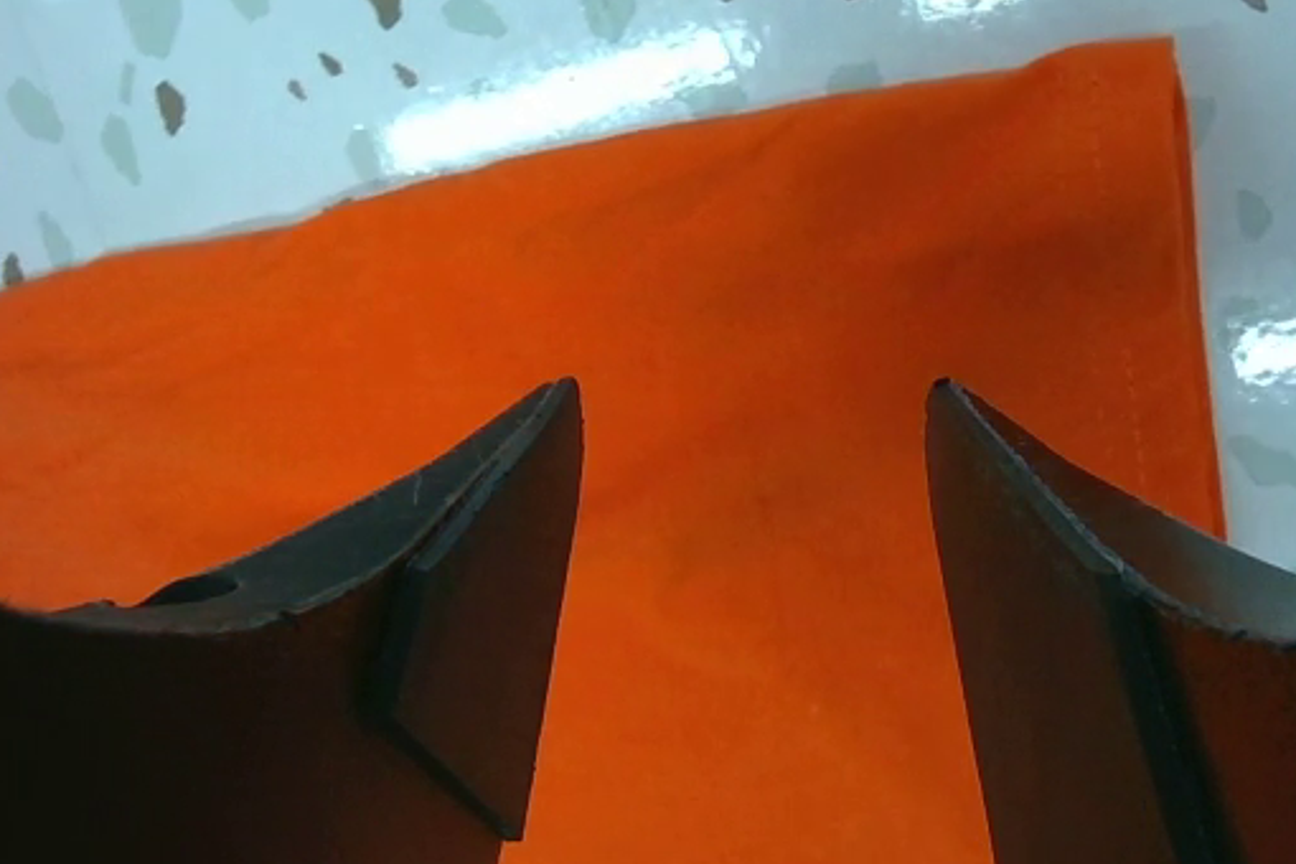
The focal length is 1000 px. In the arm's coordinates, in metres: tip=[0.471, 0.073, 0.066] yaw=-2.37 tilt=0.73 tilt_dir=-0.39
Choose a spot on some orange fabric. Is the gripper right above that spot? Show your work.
Orange fabric: at (753, 285)
Spot straight below the gripper: (837, 329)
Gap right in the image: about -0.018 m
Gap up in the image: about 0.008 m
Image right, in the arm's axes = (cos(yaw), sin(yaw)) = (cos(-2.37), sin(-2.37)) = (-0.717, -0.697)
Image up, in the arm's axes = (-sin(yaw), cos(yaw)) = (0.697, -0.717)
Move = gap right * image right + gap up * image up = -0.018 * (-0.717, -0.697) + 0.008 * (0.697, -0.717) = (0.018, 0.007) m
New position = tip + move = (0.471, 0.073) + (0.018, 0.007) = (0.489, 0.080) m
Distance to move = sqrt(0.018^2 + 0.007^2) = 0.019 m
Lined up (within 0.02 m)? 0.019 < 0.02, so yes
